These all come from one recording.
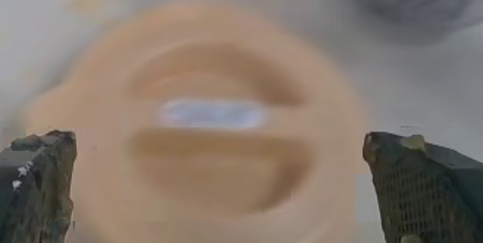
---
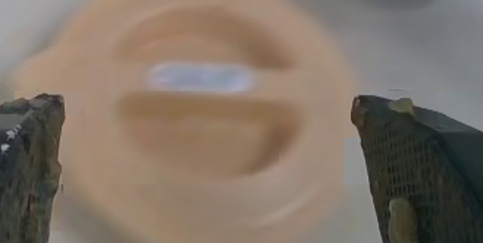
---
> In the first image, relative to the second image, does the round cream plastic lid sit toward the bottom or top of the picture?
bottom
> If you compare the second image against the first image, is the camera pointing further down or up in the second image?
down
